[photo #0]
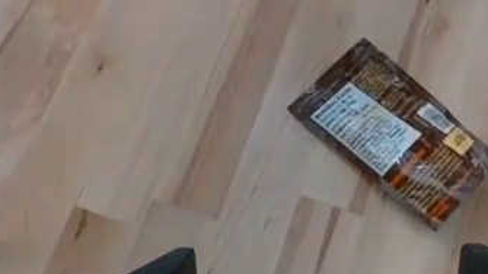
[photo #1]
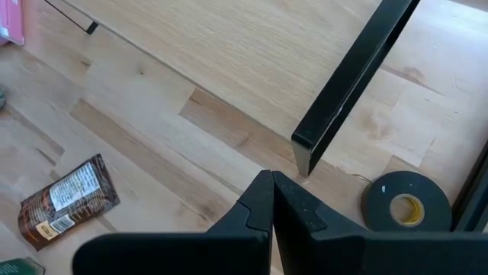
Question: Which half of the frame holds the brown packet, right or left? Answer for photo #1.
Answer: left

